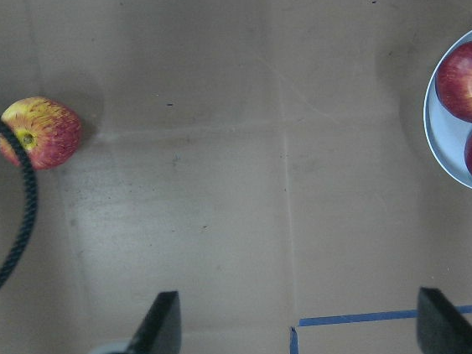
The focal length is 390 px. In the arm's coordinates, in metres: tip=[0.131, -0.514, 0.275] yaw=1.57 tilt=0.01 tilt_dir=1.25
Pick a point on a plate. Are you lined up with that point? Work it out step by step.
Plate: at (447, 132)
Going straight down, the gripper lands at: (277, 185)
Error right in the image ≈ 0.183 m
Error up in the image ≈ 0.055 m
Image right, in the arm's axes = (cos(yaw), sin(yaw)) = (cos(1.57), sin(1.57)) = (0.001, 1.000)
Image up, in the arm's axes = (-sin(yaw), cos(yaw)) = (-1.000, 0.001)
Move = error right · image right + error up · image up = 0.183 · (0.001, 1.000) + 0.055 · (-1.000, 0.001) = (-0.055, 0.183) m
New position = tip + move = (0.131, -0.514) + (-0.055, 0.183) = (0.076, -0.331) m
Length of the move = √((-0.055)² + 0.183²) = 0.191 m
Lined up (within 0.02 m)? 0.191 ≥ 0.02, so no
